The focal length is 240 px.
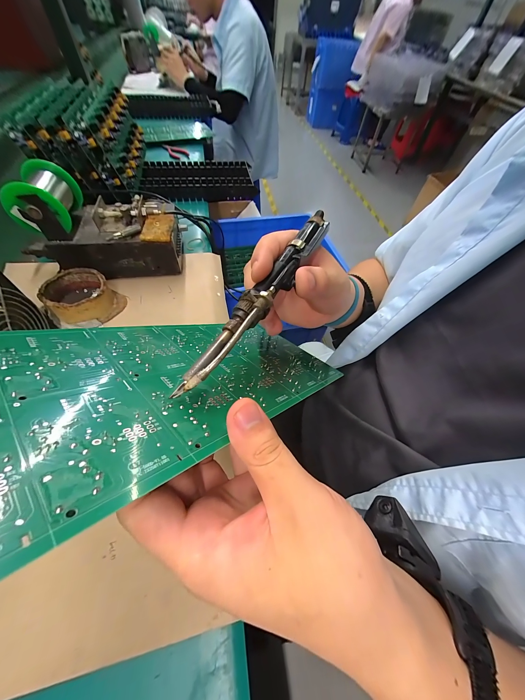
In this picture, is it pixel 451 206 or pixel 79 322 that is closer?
pixel 451 206

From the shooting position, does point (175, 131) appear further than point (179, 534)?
Yes

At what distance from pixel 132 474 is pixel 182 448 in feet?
0.07

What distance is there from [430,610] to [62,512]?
0.20 metres

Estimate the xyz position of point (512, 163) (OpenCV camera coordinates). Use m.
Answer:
(0.194, -0.144, 0.185)

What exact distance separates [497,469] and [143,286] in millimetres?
476

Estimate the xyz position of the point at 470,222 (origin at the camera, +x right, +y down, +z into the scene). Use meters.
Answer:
(0.192, -0.117, 0.221)

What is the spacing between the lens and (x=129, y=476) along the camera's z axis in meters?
0.09

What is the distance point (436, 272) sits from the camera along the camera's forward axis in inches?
9.24

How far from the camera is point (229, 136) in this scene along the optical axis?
1.24 metres

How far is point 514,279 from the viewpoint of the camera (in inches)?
7.22

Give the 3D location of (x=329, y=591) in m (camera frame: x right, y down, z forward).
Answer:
(0.027, 0.096, 0.096)

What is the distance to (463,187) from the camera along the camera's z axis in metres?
0.24

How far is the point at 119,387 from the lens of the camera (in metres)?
0.13

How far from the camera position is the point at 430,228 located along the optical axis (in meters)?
0.27

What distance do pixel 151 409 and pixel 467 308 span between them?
0.26 meters

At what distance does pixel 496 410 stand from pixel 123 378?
0.25 m

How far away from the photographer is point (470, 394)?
7.44 inches

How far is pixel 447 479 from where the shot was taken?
18.1 centimetres

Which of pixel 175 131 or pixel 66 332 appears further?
pixel 175 131

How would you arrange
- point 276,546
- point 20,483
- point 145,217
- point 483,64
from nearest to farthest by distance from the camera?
point 20,483, point 276,546, point 145,217, point 483,64

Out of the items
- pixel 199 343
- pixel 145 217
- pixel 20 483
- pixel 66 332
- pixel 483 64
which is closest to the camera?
pixel 20 483

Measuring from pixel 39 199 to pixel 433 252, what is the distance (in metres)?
0.48
